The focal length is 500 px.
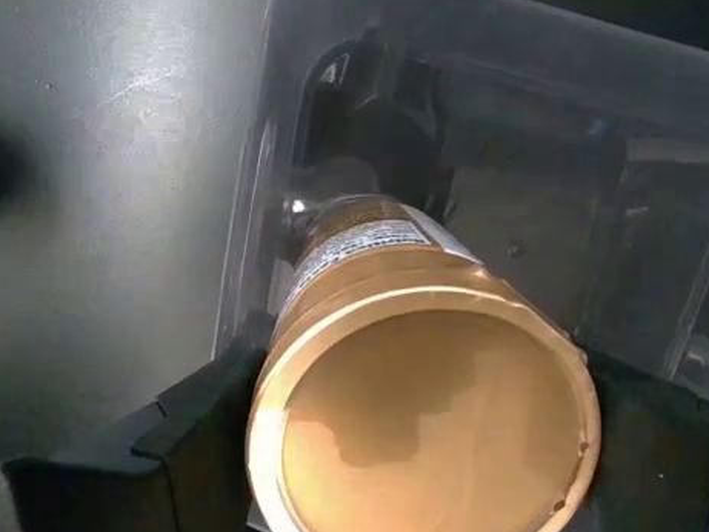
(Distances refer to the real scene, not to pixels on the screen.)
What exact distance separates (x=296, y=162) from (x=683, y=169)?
0.16 m

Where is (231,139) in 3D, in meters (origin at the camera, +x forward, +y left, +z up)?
(0.181, 0.044, 0.046)

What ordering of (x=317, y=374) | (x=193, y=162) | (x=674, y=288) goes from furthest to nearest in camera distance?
(x=674, y=288) > (x=193, y=162) > (x=317, y=374)

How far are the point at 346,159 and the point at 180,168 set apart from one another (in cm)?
6.0

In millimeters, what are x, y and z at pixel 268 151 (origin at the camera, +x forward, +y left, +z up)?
(183, 31, 42)

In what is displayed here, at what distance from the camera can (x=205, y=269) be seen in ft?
0.63

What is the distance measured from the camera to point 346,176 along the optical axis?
18.8cm

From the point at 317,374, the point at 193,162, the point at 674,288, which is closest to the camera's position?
the point at 317,374

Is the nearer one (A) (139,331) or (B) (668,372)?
(A) (139,331)

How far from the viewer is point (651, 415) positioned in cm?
6.9

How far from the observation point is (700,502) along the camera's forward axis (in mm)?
61

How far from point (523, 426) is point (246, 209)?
0.441 ft

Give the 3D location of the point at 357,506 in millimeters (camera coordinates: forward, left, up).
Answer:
(84, 0, -41)

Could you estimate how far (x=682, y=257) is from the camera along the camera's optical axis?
0.21m

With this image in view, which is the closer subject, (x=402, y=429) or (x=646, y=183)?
(x=402, y=429)

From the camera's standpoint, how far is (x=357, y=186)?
0.620 ft

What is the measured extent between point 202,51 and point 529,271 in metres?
0.15

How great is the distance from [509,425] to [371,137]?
12.8cm

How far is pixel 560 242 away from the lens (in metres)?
0.20

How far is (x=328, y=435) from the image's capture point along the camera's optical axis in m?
0.08

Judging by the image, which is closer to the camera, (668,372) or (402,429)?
(402,429)

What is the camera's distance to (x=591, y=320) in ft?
0.71

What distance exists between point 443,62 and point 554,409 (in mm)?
140
